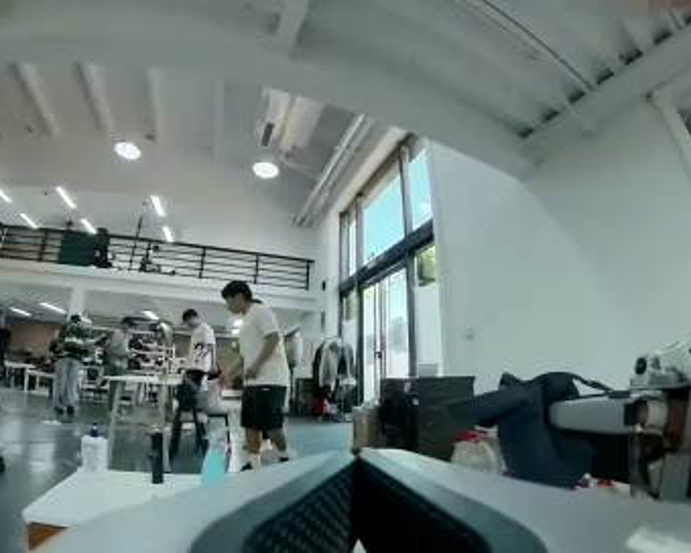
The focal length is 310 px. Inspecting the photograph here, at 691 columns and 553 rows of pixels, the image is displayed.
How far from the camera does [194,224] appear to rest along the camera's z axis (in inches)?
267.21

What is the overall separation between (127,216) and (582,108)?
26.966ft

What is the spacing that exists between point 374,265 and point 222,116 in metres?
4.54

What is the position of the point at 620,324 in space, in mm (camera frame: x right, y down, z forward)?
(1637, 253, 1441)

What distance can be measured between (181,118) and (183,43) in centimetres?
587.5

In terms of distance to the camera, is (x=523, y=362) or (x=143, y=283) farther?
(x=143, y=283)

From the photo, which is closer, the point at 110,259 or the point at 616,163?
the point at 616,163

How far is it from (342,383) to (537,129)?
4.54 metres

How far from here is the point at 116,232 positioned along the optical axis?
6242mm

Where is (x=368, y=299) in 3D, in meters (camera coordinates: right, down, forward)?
(0.415, 0.411, 5.383)

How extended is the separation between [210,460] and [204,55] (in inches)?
73.62

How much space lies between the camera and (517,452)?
22.7 centimetres

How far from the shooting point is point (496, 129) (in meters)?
2.06

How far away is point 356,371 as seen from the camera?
5268mm

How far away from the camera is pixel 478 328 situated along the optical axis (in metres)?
2.60

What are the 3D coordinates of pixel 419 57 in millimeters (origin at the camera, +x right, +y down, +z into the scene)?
(438, -1314, 1615)

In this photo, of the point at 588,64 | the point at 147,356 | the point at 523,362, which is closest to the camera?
the point at 588,64

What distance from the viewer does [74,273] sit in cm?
540.3

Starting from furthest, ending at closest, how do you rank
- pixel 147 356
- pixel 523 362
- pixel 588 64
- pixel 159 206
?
pixel 159 206 > pixel 147 356 > pixel 523 362 > pixel 588 64

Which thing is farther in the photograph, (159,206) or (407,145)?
(159,206)

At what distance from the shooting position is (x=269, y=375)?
221.6 centimetres

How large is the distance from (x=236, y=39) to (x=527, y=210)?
230.1 cm

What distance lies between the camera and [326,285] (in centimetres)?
655.4
